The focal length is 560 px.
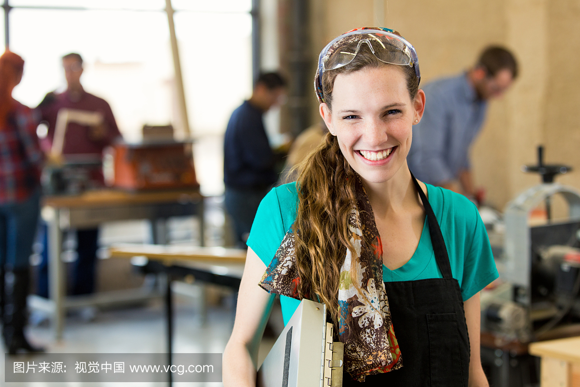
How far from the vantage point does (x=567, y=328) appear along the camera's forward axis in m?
1.95

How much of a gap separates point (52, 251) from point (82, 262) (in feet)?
2.31

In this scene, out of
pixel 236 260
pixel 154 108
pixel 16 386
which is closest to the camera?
pixel 236 260

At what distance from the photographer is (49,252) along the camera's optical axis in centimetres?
433

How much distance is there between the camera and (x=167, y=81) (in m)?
5.84

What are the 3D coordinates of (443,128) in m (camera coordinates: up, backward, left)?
(0.42, -3.58, -0.99)

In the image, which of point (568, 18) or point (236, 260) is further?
point (568, 18)

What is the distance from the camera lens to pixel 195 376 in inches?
128

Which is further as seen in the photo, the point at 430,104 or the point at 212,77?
the point at 212,77

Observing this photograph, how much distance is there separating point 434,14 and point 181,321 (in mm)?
3931

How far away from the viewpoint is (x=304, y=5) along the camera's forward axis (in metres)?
6.30

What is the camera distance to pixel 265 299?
3.51ft

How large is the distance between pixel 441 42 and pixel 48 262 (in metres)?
4.24

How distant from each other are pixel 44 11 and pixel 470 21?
4099mm

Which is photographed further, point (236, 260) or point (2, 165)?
point (2, 165)

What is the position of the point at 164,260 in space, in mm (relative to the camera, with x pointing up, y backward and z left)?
(-289, -2410, 544)

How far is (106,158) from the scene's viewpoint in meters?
5.03

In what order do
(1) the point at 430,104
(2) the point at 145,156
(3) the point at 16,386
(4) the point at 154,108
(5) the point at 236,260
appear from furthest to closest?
1. (4) the point at 154,108
2. (2) the point at 145,156
3. (1) the point at 430,104
4. (3) the point at 16,386
5. (5) the point at 236,260

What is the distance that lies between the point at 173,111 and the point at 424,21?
2784 millimetres

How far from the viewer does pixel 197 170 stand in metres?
6.06

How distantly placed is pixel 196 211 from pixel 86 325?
120 centimetres

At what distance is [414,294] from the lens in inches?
42.4

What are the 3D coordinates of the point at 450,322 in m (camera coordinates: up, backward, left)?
(-0.25, -1.08, -0.31)
